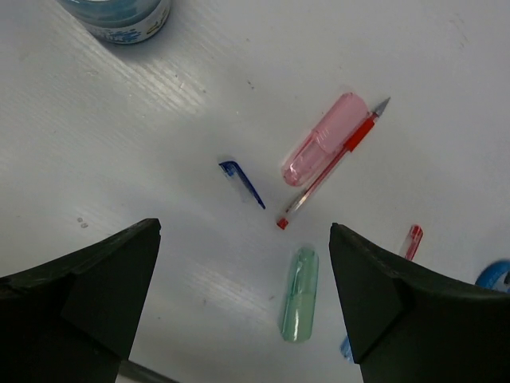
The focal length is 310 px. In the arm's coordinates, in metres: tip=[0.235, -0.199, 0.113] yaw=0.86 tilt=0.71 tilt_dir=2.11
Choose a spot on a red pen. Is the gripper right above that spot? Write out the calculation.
Red pen: at (353, 141)
Spot straight below the gripper: (214, 189)
Gap right in the picture ≈ 0.110 m
Gap up in the picture ≈ 0.036 m
Picture right, in the arm's axes = (cos(yaw), sin(yaw)) = (cos(0.86), sin(0.86)) = (0.652, 0.758)
Picture up, in the arm's axes = (-sin(yaw), cos(yaw)) = (-0.758, 0.652)
Move = gap right · picture right + gap up · picture up = 0.110 · (0.652, 0.758) + 0.036 · (-0.758, 0.652) = (0.044, 0.107) m
Target = tip + move = (0.235, -0.199) + (0.044, 0.107) = (0.279, -0.092) m
Length of the move = √(0.044² + 0.107²) = 0.116 m
Lined up (within 0.02 m)? 0.116 ≥ 0.02, so no
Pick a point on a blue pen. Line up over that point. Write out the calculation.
Blue pen: at (234, 173)
Spot straight below the gripper: (214, 189)
Gap right in the picture ≈ 0.016 m
Gap up in the picture ≈ 0.012 m
Picture right, in the arm's axes = (cos(yaw), sin(yaw)) = (cos(0.86), sin(0.86)) = (0.652, 0.758)
Picture up, in the arm's axes = (-sin(yaw), cos(yaw)) = (-0.758, 0.652)
Move = gap right · picture right + gap up · picture up = 0.016 · (0.652, 0.758) + 0.012 · (-0.758, 0.652) = (0.001, 0.020) m
Target = tip + move = (0.235, -0.199) + (0.001, 0.020) = (0.236, -0.179) m
Length of the move = √(0.001² + 0.020²) = 0.02002 m
Lined up before moving (within 0.02 m)? 0.02002 ≥ 0.02, so no
